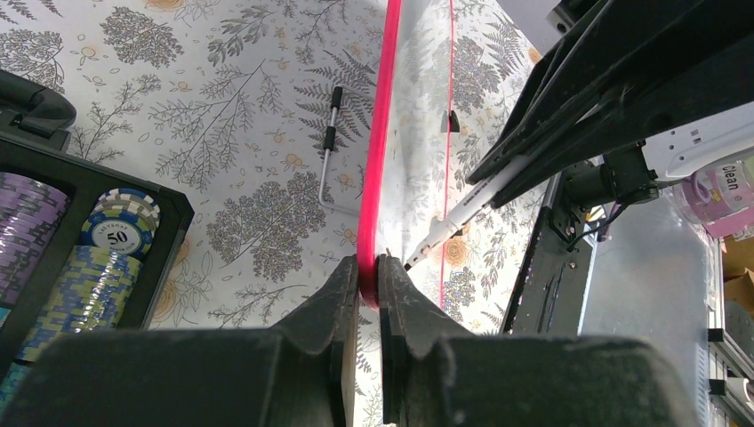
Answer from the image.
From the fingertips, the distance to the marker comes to 66 mm.
